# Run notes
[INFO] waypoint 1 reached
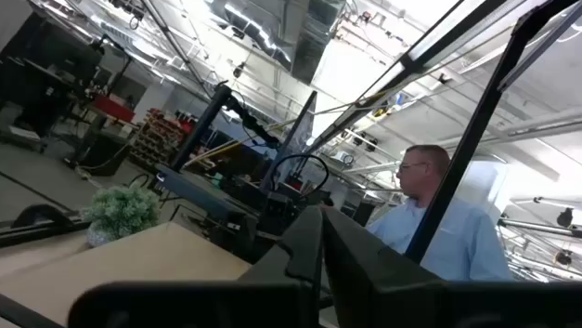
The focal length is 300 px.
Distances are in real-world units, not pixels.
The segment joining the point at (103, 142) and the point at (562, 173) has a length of 4.63 m.
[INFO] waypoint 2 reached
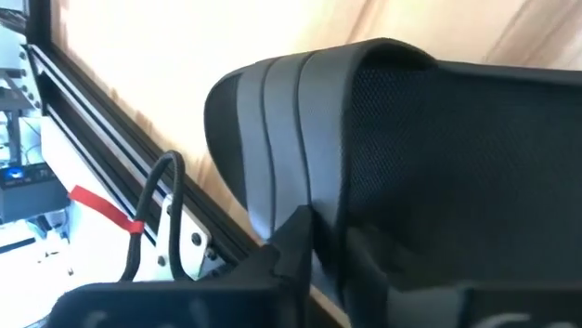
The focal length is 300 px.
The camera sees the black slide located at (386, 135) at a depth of 0.12 m.
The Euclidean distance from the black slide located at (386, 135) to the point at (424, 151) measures 0.02 m.
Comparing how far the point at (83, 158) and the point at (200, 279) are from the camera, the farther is the point at (83, 158).
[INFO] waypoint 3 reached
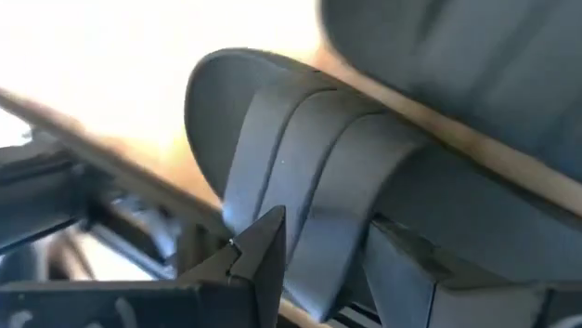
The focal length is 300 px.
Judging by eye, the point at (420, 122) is 0.15 m from the camera.
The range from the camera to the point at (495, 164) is 0.14 m.
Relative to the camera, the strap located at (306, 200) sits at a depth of 0.11 m.
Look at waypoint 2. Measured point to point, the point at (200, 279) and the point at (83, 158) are 0.21 m apart.
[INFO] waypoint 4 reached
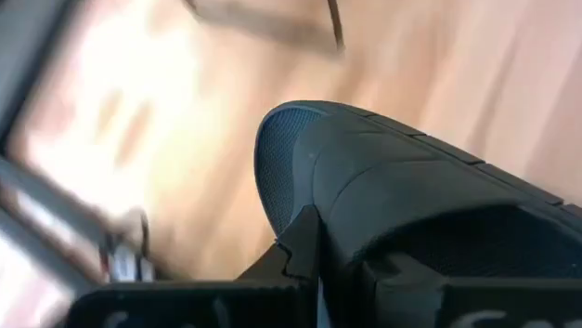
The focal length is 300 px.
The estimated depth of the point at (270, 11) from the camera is 0.32 m.
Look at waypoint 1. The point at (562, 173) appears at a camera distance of 2.88 m.
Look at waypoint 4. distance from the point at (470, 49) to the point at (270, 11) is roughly 0.20 m
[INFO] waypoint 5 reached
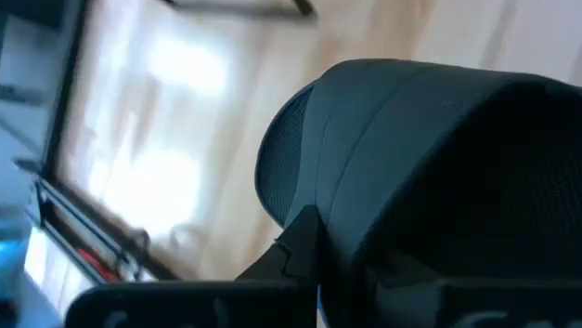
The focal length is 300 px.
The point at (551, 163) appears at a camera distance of 0.10 m.
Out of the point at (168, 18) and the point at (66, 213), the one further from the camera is the point at (66, 213).
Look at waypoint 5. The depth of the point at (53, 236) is 0.45 m.
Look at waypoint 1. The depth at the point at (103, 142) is 3.13 m.
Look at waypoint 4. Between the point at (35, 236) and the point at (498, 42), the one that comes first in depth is the point at (498, 42).
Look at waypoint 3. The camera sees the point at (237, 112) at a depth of 0.18 m.
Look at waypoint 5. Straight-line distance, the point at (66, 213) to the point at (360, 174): 0.49 m.
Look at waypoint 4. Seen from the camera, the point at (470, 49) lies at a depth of 0.26 m.
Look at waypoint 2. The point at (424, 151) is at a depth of 0.12 m.
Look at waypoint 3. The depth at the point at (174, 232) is 0.22 m.
